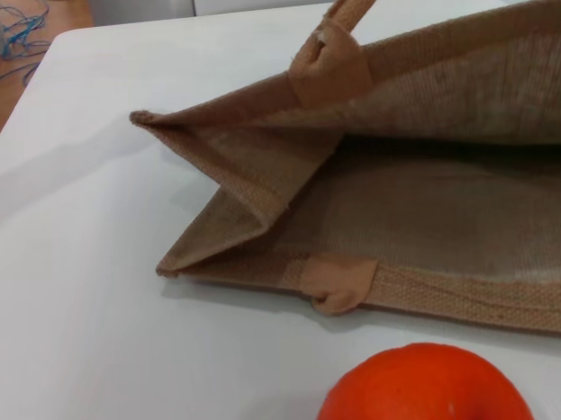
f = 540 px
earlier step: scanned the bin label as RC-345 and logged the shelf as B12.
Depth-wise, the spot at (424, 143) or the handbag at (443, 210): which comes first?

handbag at (443, 210)

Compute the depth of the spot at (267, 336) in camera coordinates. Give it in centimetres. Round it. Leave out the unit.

29

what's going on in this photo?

a brown fabric bag lies open on a white table, with a round red object partly in view in front of it.

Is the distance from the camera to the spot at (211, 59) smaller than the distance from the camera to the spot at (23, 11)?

Yes.

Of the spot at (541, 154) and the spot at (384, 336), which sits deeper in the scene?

spot at (541, 154)

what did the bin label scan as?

the bin label scanned as RC-345.

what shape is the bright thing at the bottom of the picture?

it looks round.

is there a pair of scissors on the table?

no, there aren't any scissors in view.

